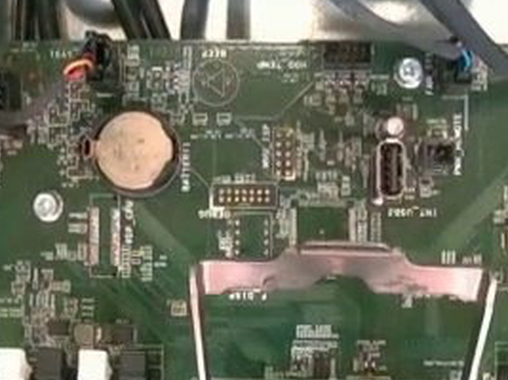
Operator: If you push the coin battery located at (139, 151) toward the centre of the photo, on which side of it are you, left or right?
Robot: left
Operator: For the slowest grab of the cpu cover located at (335, 276), should the gripper parked at the left or right edge of the picture be used?
Robot: left
Operator: Sorting the image centre and the cpu cover located at (335, 276) by x descending, which comes first, the centre or the object?
Robot: the object
